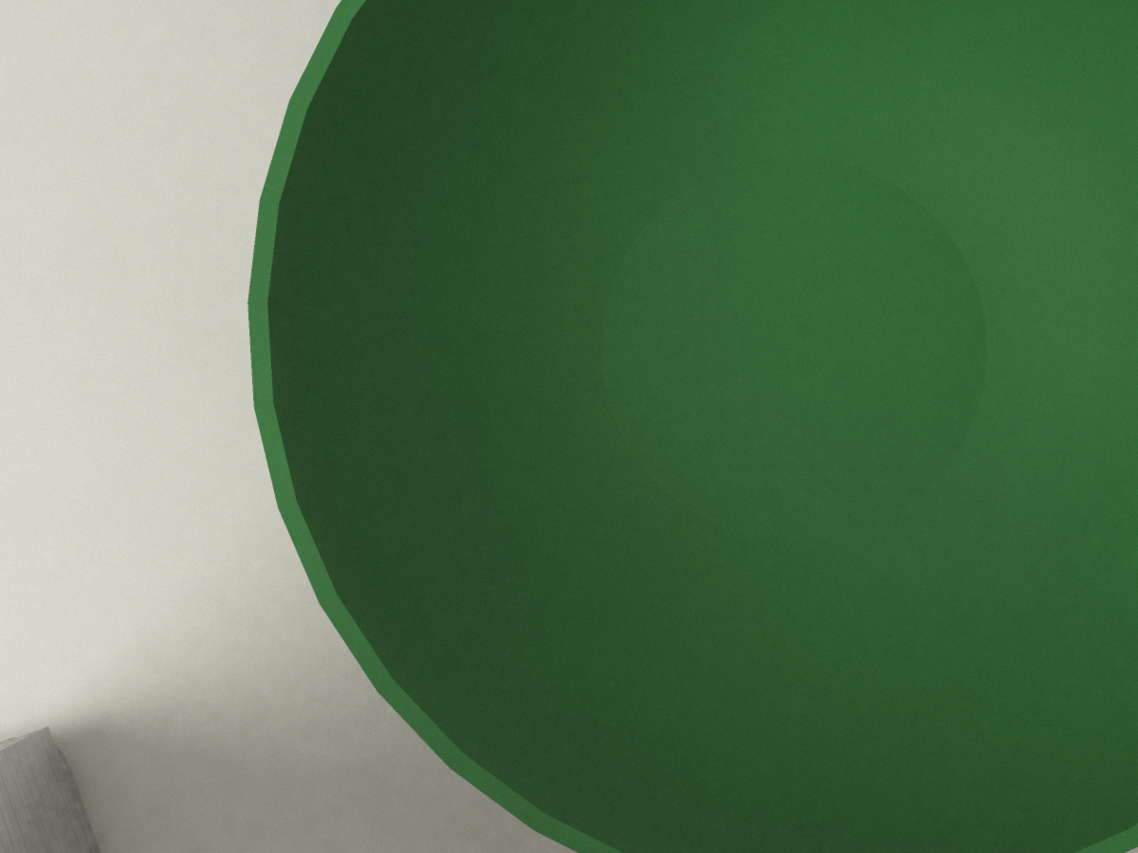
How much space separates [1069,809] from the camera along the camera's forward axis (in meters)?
0.267

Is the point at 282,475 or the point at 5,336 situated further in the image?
the point at 5,336

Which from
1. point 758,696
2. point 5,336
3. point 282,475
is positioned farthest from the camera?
point 5,336

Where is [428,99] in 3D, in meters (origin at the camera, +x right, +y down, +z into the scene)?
(-0.024, -0.056, 0.290)

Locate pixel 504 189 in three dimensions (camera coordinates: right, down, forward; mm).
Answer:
(-12, -43, 309)

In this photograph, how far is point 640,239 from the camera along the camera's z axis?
1.049ft

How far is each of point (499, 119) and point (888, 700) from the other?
0.408 ft

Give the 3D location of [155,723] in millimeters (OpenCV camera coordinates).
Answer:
(-79, 56, 322)

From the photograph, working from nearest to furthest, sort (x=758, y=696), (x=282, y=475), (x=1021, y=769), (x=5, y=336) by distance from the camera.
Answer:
(x=282, y=475) < (x=1021, y=769) < (x=758, y=696) < (x=5, y=336)

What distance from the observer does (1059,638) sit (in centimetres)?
29.8

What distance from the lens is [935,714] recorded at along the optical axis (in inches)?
11.69

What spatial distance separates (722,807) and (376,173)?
12.1 centimetres

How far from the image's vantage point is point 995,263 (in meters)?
0.318

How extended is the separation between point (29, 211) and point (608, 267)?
11.1 centimetres

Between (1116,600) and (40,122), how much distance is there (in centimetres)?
21.8

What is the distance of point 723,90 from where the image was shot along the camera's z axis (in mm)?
317

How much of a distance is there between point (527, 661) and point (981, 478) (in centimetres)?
9.3

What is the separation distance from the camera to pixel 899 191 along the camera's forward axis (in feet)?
1.048

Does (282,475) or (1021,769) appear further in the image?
(1021,769)

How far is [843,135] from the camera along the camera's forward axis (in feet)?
1.046

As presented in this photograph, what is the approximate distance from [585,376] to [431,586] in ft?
0.181

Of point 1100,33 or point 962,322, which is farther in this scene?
point 962,322

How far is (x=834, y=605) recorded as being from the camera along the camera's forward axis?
31.4cm
